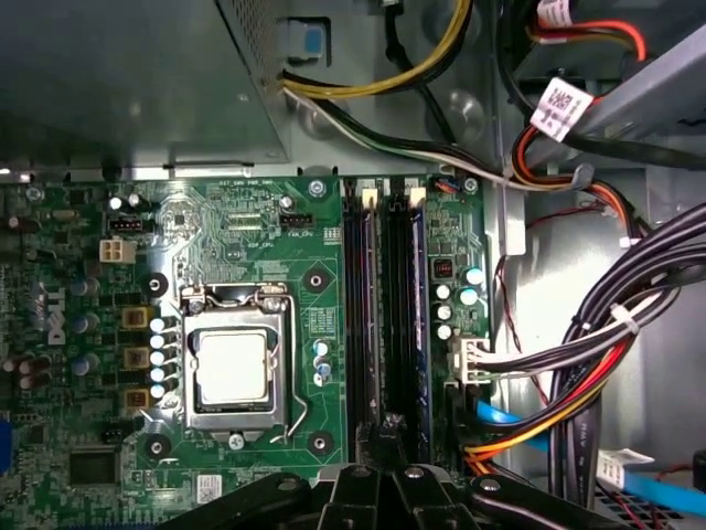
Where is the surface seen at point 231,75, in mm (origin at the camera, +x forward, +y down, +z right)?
(125, -56, -35)

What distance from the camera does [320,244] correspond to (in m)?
0.205

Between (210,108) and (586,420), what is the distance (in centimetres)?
16.9

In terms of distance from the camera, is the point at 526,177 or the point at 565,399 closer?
the point at 565,399

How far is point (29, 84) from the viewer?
12.6 cm

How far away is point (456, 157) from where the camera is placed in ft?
0.657

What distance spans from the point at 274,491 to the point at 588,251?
198mm

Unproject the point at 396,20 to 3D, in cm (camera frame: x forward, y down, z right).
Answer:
(22.0, -12.7, 2.3)

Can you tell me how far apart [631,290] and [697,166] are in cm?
4.5

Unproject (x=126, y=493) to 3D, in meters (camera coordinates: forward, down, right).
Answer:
(0.199, 0.102, -0.103)

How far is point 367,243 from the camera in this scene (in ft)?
0.658

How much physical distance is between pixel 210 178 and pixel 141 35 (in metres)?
0.104

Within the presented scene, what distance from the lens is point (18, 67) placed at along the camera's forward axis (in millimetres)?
117

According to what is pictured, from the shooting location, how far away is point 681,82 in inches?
4.12

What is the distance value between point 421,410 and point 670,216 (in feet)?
0.394

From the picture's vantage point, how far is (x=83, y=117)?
0.151 meters

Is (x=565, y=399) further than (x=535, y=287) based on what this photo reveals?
No

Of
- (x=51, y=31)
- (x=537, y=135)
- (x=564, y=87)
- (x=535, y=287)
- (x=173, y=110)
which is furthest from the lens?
(x=535, y=287)

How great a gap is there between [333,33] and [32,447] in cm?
24.5

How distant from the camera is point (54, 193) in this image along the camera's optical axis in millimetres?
204

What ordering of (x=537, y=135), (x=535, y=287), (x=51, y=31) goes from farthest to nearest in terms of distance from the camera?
(x=535, y=287), (x=537, y=135), (x=51, y=31)

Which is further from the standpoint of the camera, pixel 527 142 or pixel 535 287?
pixel 535 287

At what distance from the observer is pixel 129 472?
0.654 ft
